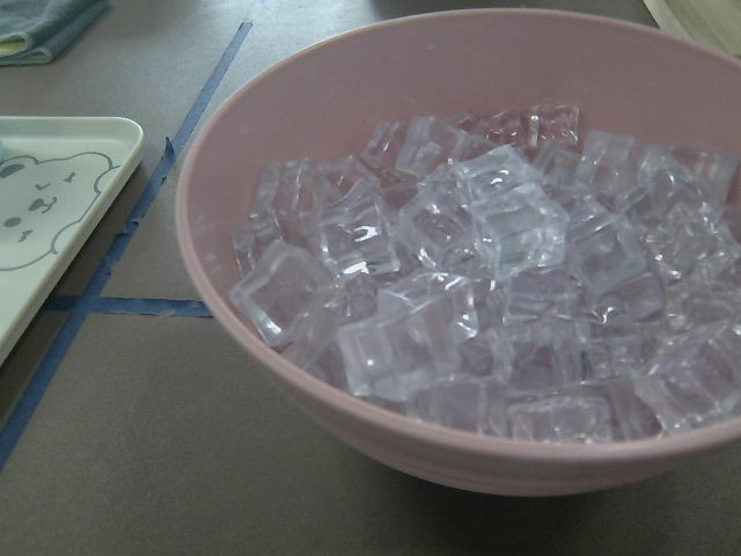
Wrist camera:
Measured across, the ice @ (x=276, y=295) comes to 3 cm.
